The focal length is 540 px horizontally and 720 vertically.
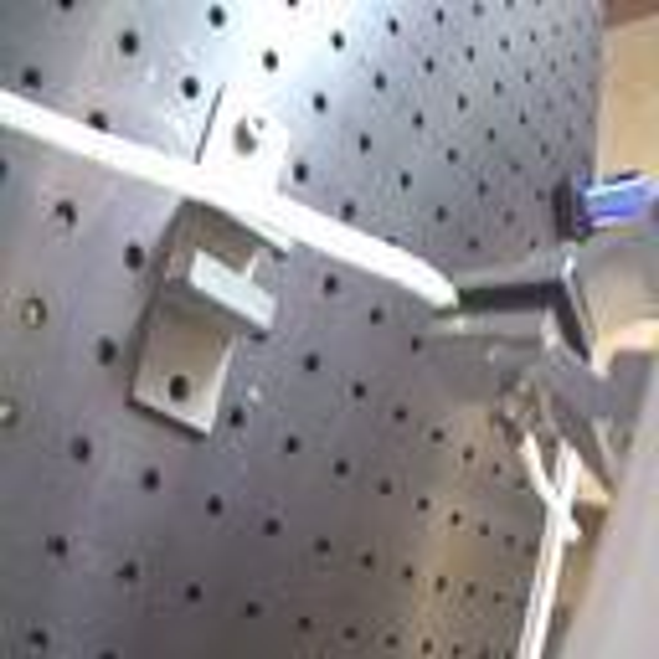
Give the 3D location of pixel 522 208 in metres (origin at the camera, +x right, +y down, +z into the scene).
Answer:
(0.104, -0.052, 0.284)

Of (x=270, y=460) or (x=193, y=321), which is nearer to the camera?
(x=193, y=321)

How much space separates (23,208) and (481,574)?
0.795 feet

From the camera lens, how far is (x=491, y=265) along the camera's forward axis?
0.881ft

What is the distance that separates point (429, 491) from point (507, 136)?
148 mm

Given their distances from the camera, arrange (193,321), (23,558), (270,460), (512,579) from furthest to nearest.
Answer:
(512,579), (270,460), (193,321), (23,558)

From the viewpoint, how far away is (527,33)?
0.292 metres

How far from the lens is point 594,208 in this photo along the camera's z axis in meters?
0.305

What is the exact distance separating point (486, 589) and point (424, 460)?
7.8 cm

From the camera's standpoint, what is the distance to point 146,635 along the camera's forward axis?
165 millimetres

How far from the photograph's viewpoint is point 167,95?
16.9 centimetres

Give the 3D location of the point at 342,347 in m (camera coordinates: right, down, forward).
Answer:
(0.003, 0.004, 0.211)

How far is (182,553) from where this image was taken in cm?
17.3

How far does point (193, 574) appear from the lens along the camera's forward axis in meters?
0.175

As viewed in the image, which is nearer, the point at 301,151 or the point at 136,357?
the point at 136,357

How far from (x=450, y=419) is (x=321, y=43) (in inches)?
5.45

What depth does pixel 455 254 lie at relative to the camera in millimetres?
251

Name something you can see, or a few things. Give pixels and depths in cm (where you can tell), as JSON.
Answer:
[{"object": "cable", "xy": [337, 239]}, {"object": "fixture", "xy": [208, 316], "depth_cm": 16.9}]
